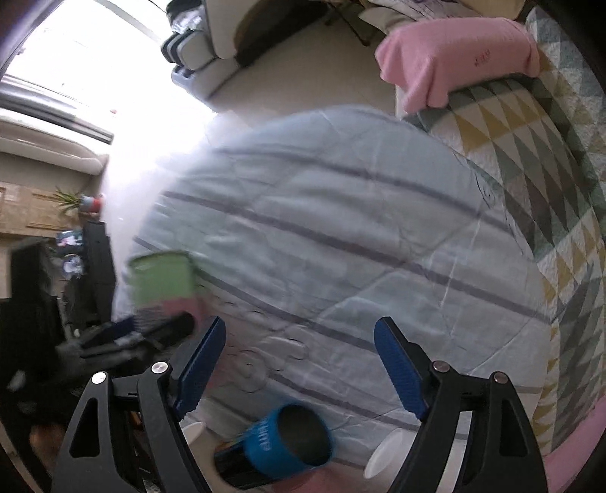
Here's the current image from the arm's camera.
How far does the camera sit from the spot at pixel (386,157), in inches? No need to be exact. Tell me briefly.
The camera is 7 inches from the spot at pixel (386,157).
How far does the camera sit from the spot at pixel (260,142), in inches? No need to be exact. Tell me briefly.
The camera is 8 inches from the spot at pixel (260,142).
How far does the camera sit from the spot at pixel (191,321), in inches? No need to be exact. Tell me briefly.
The camera is 6 inches from the spot at pixel (191,321).
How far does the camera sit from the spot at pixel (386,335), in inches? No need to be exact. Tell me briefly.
The camera is 4 inches from the spot at pixel (386,335).
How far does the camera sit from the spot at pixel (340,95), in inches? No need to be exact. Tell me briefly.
The camera is 36 inches from the spot at pixel (340,95).
